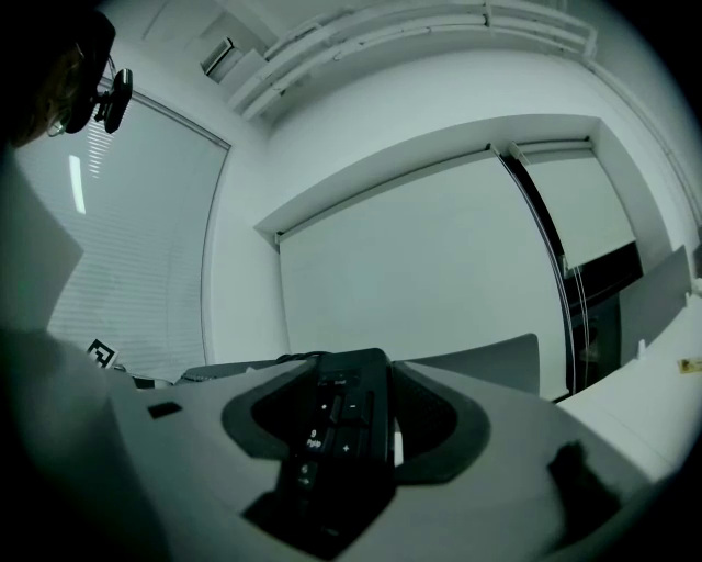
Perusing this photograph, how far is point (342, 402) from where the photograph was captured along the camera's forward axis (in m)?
0.096
